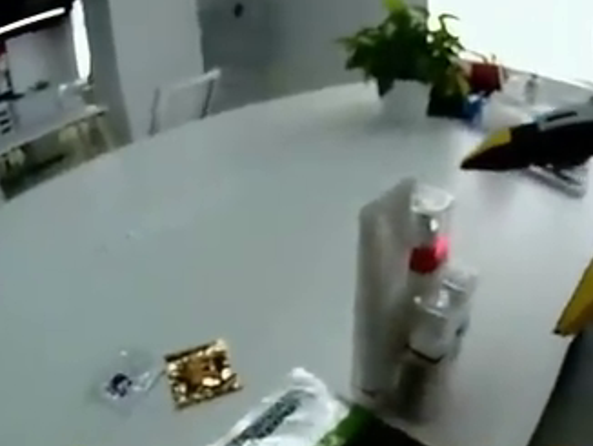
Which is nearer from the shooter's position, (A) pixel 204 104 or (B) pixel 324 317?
(B) pixel 324 317

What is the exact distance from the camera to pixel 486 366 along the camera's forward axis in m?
0.31

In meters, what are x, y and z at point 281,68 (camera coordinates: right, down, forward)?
(-0.119, -1.220, 2.856)

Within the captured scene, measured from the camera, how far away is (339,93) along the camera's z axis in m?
1.47

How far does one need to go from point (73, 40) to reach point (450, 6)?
486.5 cm

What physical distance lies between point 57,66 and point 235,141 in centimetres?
514.2

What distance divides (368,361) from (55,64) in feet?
19.27

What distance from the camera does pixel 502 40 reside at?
185.5 centimetres

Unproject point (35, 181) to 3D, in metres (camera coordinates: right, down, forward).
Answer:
(-2.505, -0.523, 3.114)

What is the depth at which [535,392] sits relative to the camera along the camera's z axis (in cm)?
27.2

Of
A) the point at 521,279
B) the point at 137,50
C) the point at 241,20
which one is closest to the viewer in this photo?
the point at 521,279

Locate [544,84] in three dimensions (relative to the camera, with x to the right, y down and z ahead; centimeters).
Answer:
(132.0, -81.9, 169.2)

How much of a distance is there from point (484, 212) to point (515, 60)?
1.88 m

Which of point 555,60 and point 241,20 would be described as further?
point 241,20

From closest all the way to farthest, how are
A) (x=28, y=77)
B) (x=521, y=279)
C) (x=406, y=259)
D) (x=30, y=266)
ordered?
(x=406, y=259) < (x=521, y=279) < (x=30, y=266) < (x=28, y=77)

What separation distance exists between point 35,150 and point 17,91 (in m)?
1.65

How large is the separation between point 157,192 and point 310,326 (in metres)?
0.47

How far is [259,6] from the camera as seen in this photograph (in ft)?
8.79

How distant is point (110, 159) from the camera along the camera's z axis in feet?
3.21

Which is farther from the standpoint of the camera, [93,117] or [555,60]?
[93,117]

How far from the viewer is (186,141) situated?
1013mm

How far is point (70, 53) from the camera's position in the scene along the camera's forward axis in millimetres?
4419

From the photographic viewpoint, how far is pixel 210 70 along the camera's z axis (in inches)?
126.47
